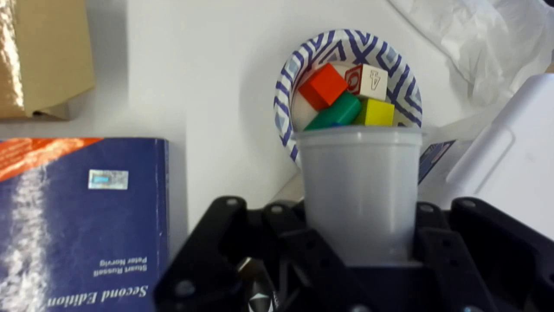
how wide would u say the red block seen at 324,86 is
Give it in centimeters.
4.0
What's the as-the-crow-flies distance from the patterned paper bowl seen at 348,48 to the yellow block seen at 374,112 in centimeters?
6.7
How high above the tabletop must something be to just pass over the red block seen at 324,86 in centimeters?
3.3
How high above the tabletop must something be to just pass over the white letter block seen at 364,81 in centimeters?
3.9
